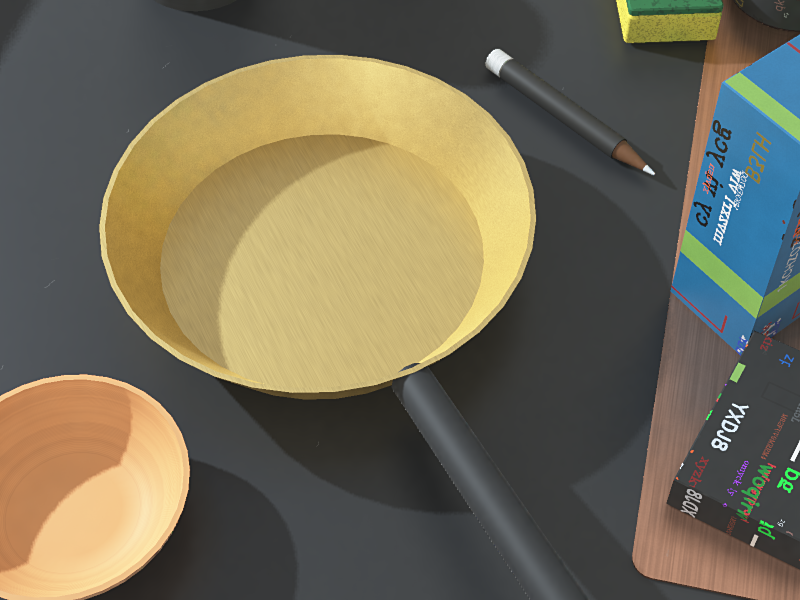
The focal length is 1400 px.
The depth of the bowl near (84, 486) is 71.6 cm.
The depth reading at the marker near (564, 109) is 85.5 cm.
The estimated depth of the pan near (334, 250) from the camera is 80.5 cm.
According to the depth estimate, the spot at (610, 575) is 68.9 cm from the camera.
